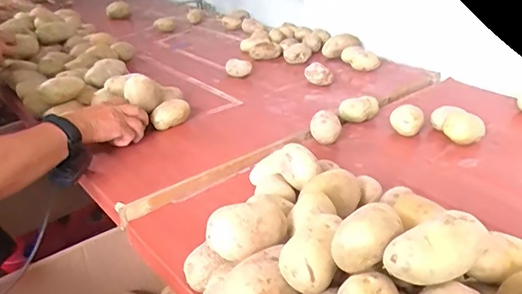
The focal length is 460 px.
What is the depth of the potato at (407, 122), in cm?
79.9
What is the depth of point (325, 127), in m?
0.757
